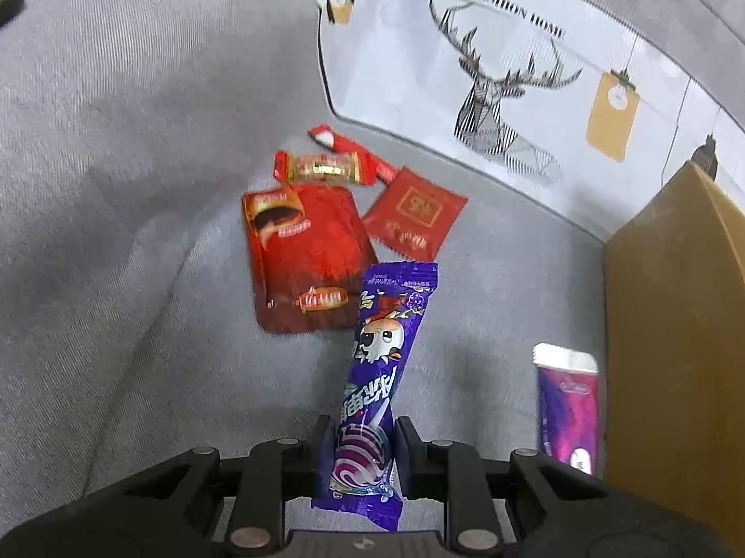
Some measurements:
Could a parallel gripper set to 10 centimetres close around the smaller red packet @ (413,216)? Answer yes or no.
Yes.
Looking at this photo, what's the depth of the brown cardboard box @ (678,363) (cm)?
Around 18.7 centimetres.
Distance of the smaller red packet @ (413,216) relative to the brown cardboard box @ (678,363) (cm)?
Best guess: 21.0 centimetres.
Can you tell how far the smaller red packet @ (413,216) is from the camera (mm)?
The smaller red packet @ (413,216) sits about 263 millimetres away.
